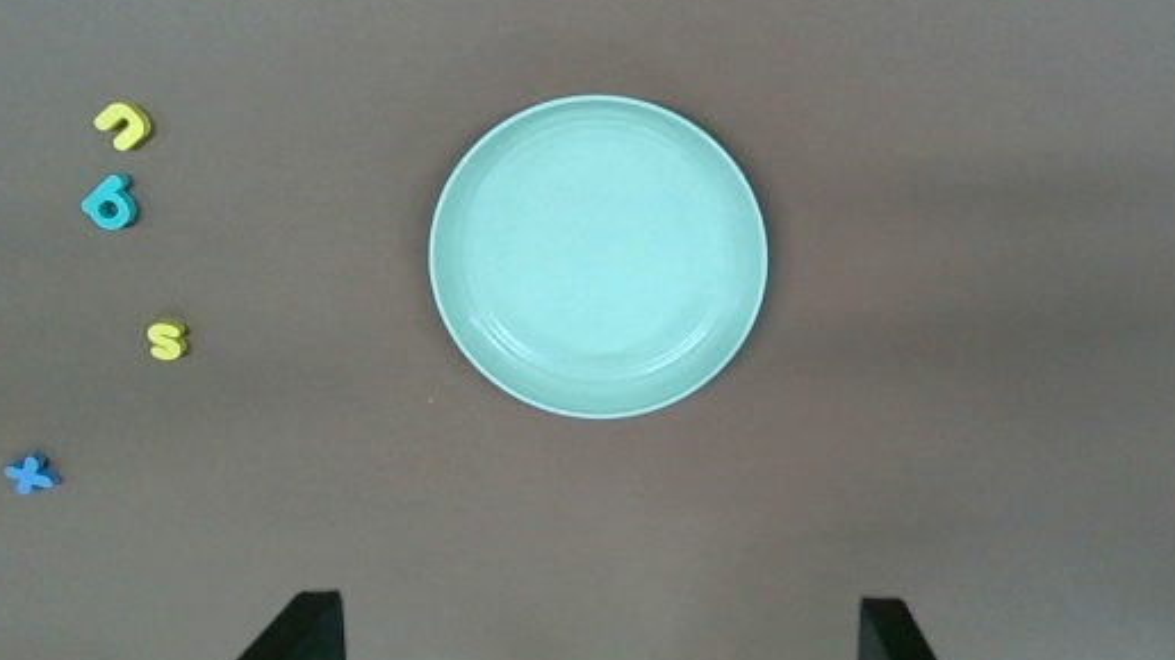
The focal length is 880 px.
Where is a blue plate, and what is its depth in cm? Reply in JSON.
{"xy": [600, 246], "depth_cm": 53.9}
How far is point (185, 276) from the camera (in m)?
0.543
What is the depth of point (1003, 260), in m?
0.553
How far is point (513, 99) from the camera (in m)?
0.511
